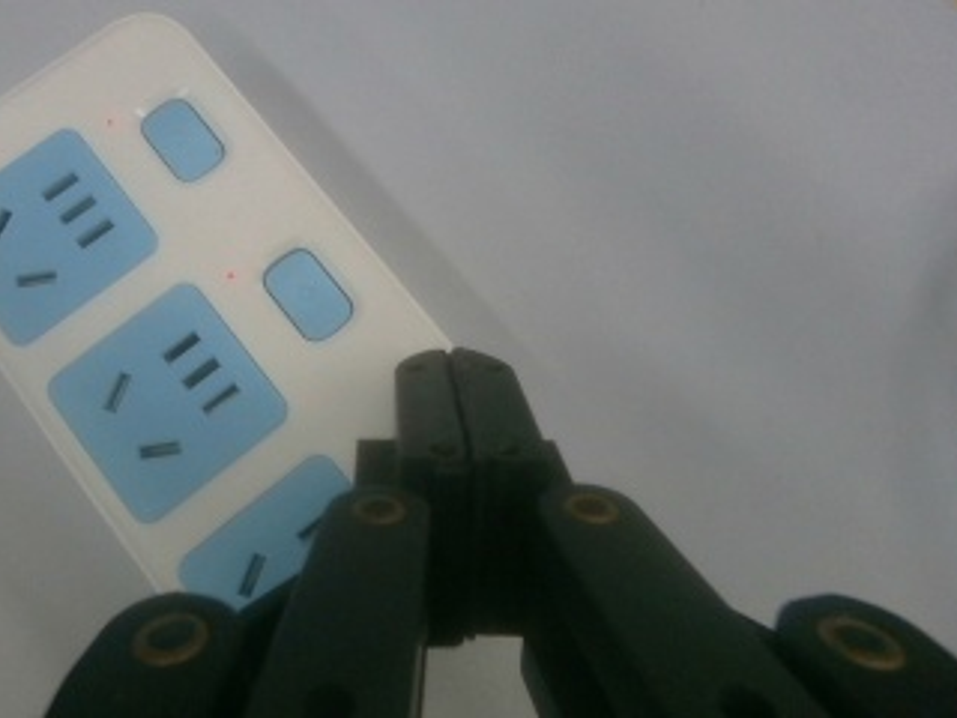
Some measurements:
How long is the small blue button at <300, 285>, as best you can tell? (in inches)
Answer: 0.7in.
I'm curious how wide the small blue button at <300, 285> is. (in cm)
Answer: 1.1cm.
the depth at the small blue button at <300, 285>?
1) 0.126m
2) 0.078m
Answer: 1
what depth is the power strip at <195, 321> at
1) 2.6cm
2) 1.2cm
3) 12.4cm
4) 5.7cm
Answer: 3
